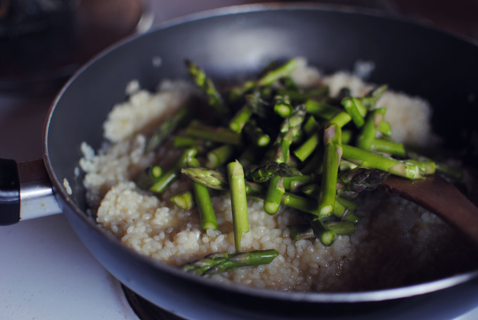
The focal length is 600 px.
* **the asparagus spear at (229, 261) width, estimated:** 1 cm
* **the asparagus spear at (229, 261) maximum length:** 5 cm
